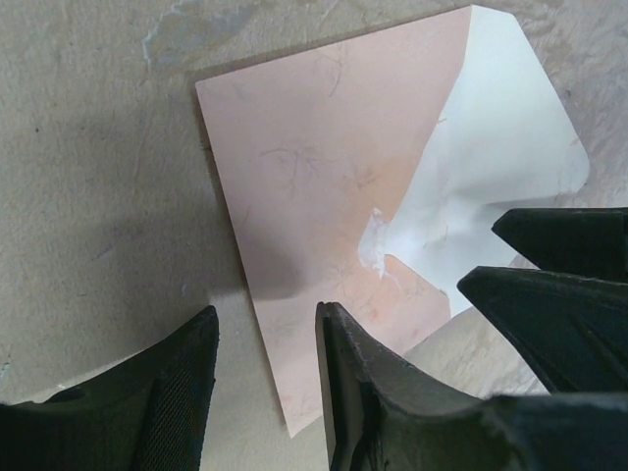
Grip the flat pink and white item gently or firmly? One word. Gently
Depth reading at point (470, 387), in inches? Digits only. 11.9
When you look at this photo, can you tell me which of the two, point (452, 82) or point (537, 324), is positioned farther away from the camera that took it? point (452, 82)
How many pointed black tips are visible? There are four pointed black tips.
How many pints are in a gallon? Eight pints
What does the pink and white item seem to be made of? Paper or thin card
